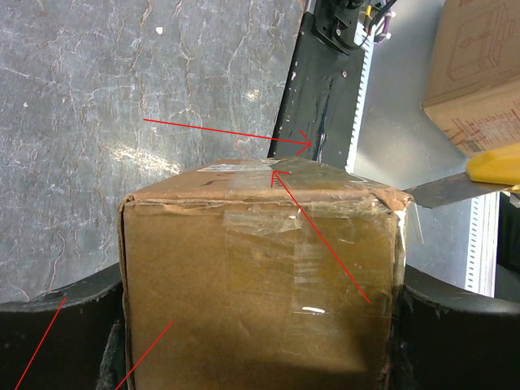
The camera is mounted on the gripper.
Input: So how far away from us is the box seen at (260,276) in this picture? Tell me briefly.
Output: Estimated at 3.1 in.
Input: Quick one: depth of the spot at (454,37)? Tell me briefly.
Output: Roughly 21.2 in.
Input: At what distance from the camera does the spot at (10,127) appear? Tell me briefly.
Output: About 9.3 in.
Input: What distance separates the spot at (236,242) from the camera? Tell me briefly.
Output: 3.0 in or so.
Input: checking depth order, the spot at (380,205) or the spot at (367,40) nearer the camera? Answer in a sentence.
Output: Pretty sure it's the spot at (380,205).
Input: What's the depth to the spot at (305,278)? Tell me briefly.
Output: 3.1 in, roughly.
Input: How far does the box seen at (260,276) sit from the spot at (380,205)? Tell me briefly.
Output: ~1.3 in
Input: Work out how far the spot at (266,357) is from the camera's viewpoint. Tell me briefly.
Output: 3.2 in.
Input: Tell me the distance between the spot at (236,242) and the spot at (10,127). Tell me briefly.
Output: Around 9.9 in, point to point.
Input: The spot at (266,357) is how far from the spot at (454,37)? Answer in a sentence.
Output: That's roughly 25.3 in.
